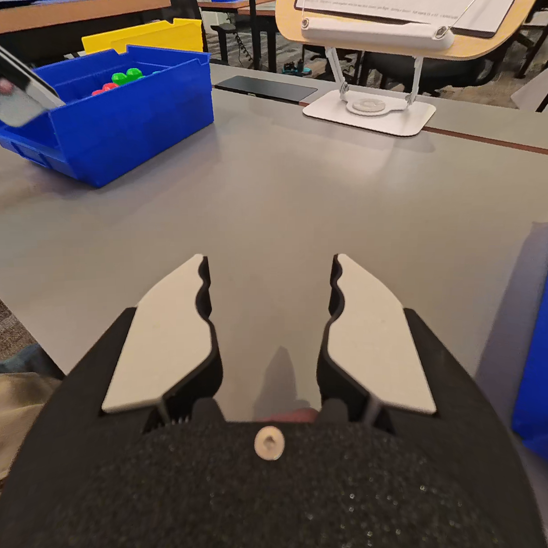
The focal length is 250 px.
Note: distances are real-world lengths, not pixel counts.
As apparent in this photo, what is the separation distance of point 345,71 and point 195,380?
3.045 m

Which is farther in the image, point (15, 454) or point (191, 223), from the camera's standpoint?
point (191, 223)

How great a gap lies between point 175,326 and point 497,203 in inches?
15.43

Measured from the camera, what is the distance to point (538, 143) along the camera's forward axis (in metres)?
0.389

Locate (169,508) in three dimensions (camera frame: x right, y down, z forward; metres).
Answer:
(-0.018, 0.039, 0.041)

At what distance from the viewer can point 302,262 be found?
256mm

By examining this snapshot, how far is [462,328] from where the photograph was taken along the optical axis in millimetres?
206

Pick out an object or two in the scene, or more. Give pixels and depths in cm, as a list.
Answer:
- grey table (296,202): 31.9 cm
- yellow bin (144,37): 55.6 cm
- white stand (369,110): 46.9 cm

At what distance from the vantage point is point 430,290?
23.0 centimetres

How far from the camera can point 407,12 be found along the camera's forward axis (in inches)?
12.74

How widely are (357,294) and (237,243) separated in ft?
0.656

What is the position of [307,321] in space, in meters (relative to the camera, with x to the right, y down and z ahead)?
(0.028, 0.042, 0.215)

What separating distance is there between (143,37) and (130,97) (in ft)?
1.268

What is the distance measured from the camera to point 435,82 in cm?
133.3

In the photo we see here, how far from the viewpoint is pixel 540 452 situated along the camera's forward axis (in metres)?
0.131

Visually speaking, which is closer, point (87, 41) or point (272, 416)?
point (272, 416)

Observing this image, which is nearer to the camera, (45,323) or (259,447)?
(259,447)

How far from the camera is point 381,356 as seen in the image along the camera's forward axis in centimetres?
7.2
